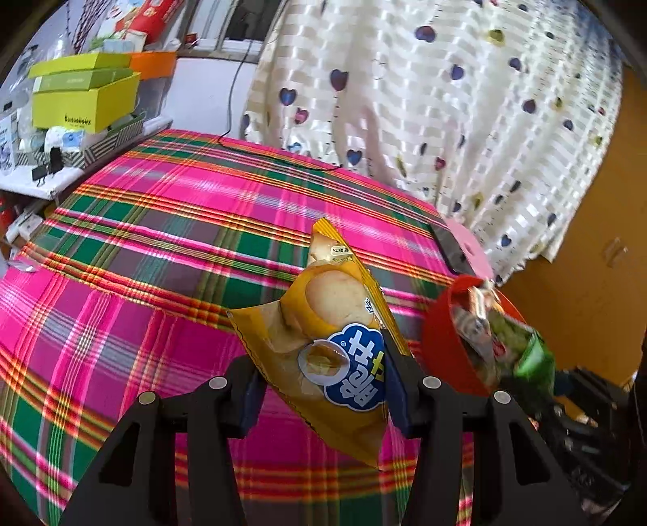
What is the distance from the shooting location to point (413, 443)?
0.577 ft

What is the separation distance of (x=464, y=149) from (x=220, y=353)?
849mm

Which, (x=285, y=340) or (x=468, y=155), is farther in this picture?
(x=468, y=155)

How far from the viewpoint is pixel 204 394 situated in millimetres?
69

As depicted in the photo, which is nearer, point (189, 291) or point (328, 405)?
point (328, 405)

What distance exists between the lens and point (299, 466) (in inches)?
5.48

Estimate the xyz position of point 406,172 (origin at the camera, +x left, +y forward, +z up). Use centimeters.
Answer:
(-24.1, 64.3, 28.3)

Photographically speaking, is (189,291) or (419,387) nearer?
(419,387)

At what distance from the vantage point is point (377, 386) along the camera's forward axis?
0.309 ft

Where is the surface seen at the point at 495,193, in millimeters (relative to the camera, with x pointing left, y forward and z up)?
(-593, 665, 266)

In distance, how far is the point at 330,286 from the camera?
4.25 inches

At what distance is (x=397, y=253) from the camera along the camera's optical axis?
0.39 m

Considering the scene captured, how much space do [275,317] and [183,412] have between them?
5.3 cm

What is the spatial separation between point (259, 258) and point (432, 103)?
628 mm

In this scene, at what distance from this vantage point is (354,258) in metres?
0.13

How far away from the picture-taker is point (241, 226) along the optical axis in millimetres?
297

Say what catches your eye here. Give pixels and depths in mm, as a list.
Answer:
- plaid tablecloth (162, 242): 233 mm
- yellow chip bag (335, 343): 92 mm

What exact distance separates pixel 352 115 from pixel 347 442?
0.66 metres
